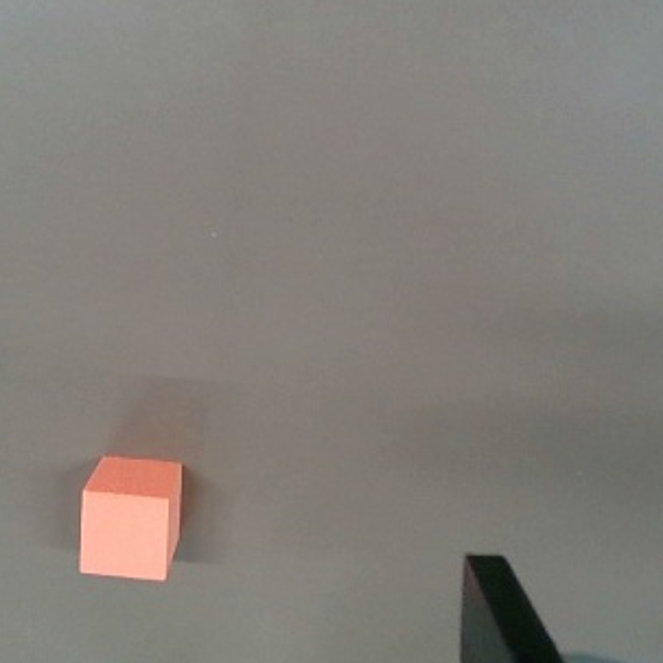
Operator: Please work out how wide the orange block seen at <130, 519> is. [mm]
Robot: Probably around 67 millimetres.
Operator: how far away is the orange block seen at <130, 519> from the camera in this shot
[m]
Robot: 0.577 metres.
